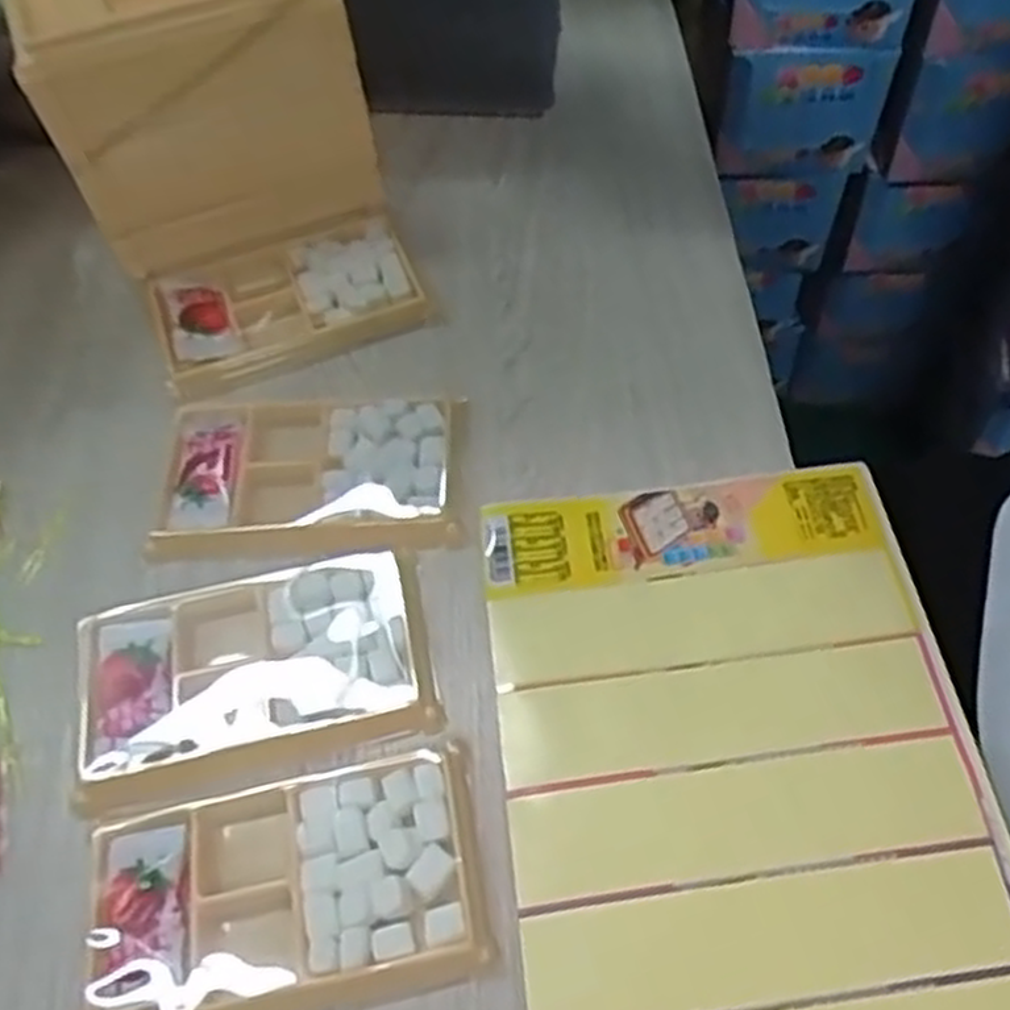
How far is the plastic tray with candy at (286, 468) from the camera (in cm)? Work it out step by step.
Endpoints: (167, 479), (452, 474)
Actual size ≈ 12.5 cm
Apparent size = √((452 − 167)² + (479 − 474)²) = 285 px
Focal length ≈ 980 px
Distance = focal length × actual size ÷ apparent size = 980 × 12.5 ÷ 285 = 43.0 cm
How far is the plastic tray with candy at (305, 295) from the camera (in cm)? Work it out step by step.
Endpoints: (160, 344), (413, 266)
Actual size ≈ 13.3 cm
Apparent size = √((413 − 160)² + (344 − 266)²) = 265 px
Distance = focal length × actual size ÷ apparent size = 980 × 13.3 ÷ 265 = 49.2 cm
